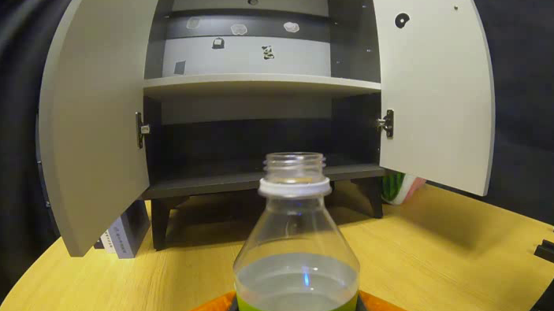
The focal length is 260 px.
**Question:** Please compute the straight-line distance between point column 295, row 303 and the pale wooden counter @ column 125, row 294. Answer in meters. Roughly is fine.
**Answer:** 0.31 m

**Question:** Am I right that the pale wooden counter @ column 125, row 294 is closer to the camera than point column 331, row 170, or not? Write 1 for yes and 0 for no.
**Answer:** 1

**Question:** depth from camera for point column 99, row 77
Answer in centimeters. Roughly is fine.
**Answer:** 19 cm

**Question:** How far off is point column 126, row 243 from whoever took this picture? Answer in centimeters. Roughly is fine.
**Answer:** 35 cm

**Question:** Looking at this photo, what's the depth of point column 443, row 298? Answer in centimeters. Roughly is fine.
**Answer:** 22 cm

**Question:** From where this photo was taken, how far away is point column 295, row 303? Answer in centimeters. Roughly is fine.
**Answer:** 9 cm

